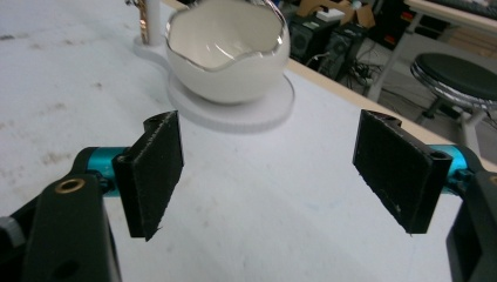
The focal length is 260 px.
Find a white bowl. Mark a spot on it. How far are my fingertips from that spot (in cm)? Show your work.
Where the fingertips would meet: pixel (268, 160), depth: about 11.2 cm
White bowl: pixel (229, 40), depth: about 32.6 cm
Forward = object depth - fingertip depth = 32.6 - 11.2 = 21.4 cm
Right of the fingertips: about -3.3 cm
Down from the fingertips: about -13.8 cm
Distance = sqrt(forward^2 + right^2 + down^2) = sqrt(21.4^2 + (-3.3)^2 + (-13.8)^2) = 25.7 cm
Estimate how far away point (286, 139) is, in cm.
29.3
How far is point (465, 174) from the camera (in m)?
0.077
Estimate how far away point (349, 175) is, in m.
0.270
